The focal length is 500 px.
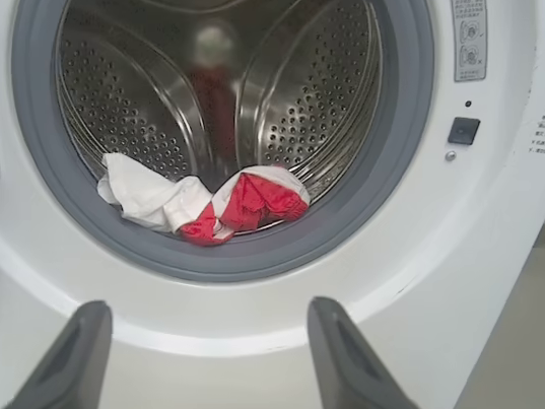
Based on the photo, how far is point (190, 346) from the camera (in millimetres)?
495

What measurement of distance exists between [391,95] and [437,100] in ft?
0.122

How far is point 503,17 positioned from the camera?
0.398m

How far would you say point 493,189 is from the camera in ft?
1.480

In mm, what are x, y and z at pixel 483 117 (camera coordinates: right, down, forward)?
(169, -70, 436)

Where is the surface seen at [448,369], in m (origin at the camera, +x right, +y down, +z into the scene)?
(0.181, 0.174, 0.541)

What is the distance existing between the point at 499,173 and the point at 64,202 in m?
0.369

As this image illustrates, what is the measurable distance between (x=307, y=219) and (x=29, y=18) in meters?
0.288

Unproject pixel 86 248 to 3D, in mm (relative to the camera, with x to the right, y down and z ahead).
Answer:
(-171, 40, 440)

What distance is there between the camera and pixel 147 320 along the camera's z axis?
48.3cm

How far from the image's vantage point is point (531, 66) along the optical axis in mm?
406

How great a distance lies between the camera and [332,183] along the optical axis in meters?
0.480

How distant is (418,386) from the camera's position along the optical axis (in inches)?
21.51

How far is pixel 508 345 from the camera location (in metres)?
0.957

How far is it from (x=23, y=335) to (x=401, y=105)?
0.401m

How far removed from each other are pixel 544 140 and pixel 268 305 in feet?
0.909

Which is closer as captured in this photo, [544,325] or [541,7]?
[541,7]

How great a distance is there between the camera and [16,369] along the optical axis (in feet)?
1.543

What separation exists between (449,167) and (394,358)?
0.665 feet

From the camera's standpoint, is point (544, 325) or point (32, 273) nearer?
point (32, 273)
